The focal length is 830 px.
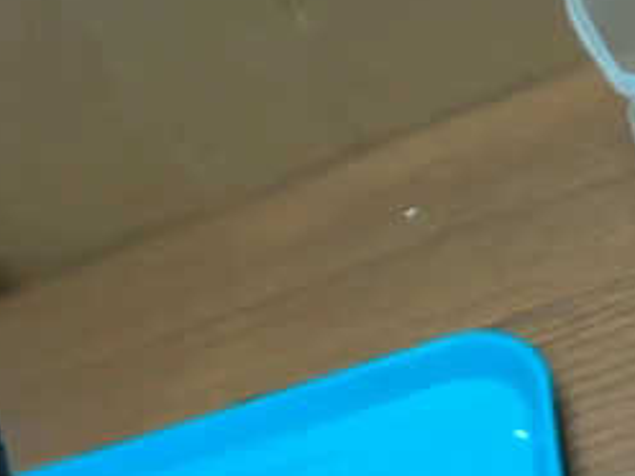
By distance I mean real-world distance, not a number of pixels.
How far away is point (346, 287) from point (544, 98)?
207 mm

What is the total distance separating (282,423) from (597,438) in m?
0.161

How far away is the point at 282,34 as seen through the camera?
0.614m

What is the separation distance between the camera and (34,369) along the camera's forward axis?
643 mm

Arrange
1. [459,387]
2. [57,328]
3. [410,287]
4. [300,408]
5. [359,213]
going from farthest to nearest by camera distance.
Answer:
1. [57,328]
2. [359,213]
3. [410,287]
4. [300,408]
5. [459,387]

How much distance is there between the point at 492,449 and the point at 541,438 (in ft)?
0.081

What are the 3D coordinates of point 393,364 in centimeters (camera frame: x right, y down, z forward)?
(3.7, 5.9, 39.9)

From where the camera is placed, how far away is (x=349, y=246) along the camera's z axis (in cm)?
55.0

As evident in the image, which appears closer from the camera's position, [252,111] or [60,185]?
[252,111]

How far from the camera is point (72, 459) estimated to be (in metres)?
0.478

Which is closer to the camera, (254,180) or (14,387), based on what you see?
(14,387)

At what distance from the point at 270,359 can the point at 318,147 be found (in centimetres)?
22.8

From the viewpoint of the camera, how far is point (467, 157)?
0.568 meters

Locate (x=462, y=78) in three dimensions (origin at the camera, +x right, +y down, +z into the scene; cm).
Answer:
(11.0, -12.1, 61.3)

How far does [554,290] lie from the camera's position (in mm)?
407

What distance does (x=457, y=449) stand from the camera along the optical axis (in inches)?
13.97

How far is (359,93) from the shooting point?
0.633 m

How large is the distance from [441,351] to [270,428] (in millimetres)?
98

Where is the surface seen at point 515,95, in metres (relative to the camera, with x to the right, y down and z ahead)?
(0.150, -0.107, 0.608)

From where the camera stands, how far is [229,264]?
62.2cm

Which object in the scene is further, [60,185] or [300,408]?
[60,185]

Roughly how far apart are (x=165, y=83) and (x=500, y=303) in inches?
13.68

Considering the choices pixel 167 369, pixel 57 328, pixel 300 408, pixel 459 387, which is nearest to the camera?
pixel 459 387
